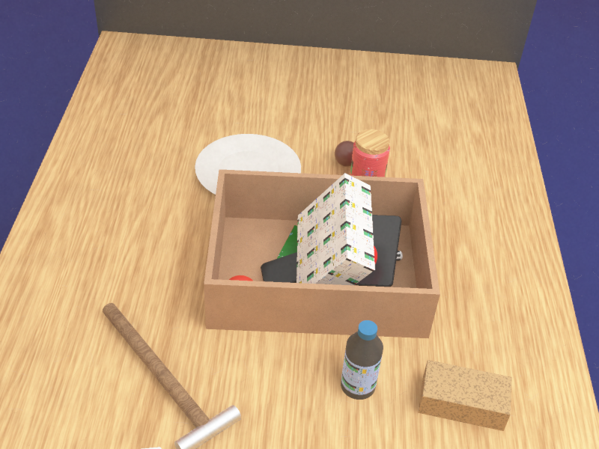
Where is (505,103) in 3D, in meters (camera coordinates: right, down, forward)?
(0.508, -0.298, 2.002)

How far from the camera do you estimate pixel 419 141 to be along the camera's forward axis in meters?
1.87

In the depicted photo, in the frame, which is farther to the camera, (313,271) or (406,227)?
(406,227)

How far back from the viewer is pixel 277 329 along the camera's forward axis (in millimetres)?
1449

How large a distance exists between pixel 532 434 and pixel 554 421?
0.160 feet

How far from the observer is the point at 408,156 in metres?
1.83

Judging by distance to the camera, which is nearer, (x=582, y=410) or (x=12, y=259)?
(x=582, y=410)

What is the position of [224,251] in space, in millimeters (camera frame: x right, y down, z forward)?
(-146, 52, 1588)

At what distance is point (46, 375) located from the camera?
1363 mm

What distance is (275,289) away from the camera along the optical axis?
1.38m

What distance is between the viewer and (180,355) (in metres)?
1.41

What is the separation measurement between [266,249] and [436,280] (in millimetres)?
363

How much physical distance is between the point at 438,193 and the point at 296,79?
511mm

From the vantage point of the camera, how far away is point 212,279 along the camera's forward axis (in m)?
1.38

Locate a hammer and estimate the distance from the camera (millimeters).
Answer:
(173, 387), 1329 millimeters

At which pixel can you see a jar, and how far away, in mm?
(370, 154), 1643 mm

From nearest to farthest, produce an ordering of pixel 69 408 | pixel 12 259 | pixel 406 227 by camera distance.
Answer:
pixel 69 408, pixel 12 259, pixel 406 227

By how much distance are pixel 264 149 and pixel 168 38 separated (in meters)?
0.53

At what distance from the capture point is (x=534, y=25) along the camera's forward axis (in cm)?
362.8
